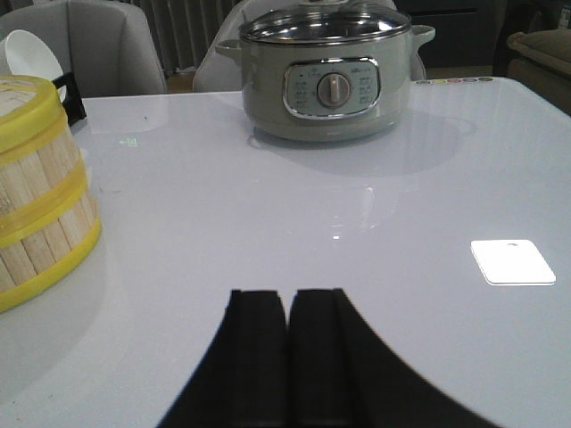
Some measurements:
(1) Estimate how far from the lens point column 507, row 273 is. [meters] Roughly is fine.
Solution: 0.36 m
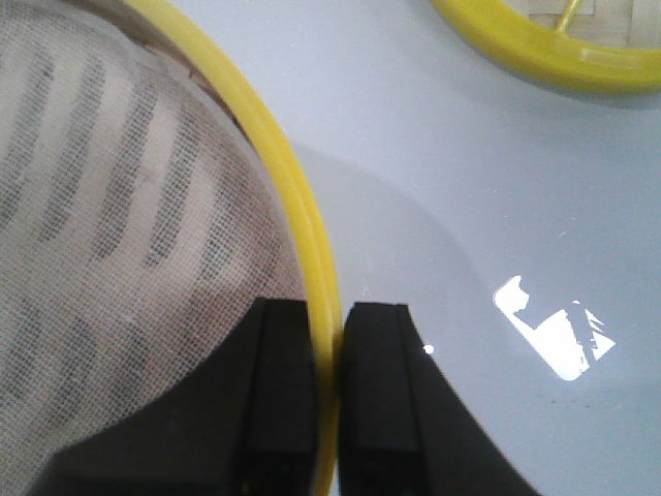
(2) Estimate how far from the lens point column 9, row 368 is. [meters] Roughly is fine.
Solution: 0.16 m
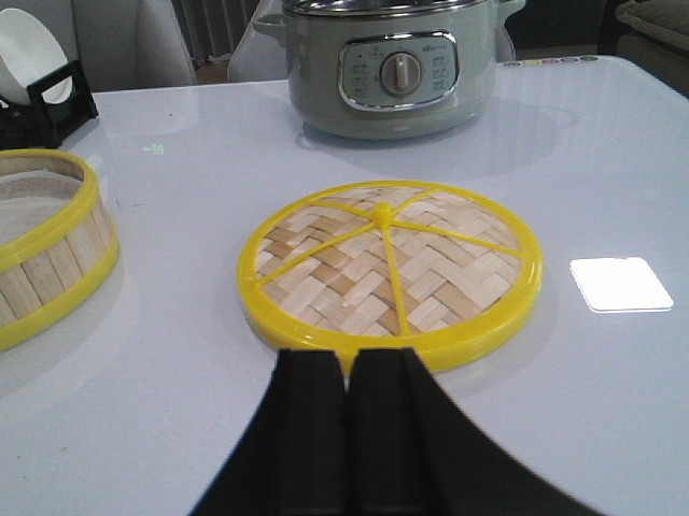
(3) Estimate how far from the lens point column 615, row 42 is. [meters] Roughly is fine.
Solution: 1.65 m
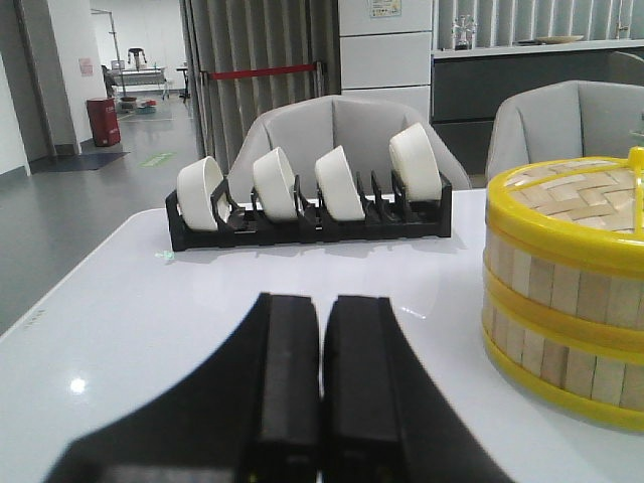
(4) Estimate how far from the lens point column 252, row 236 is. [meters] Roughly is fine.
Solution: 0.71 m
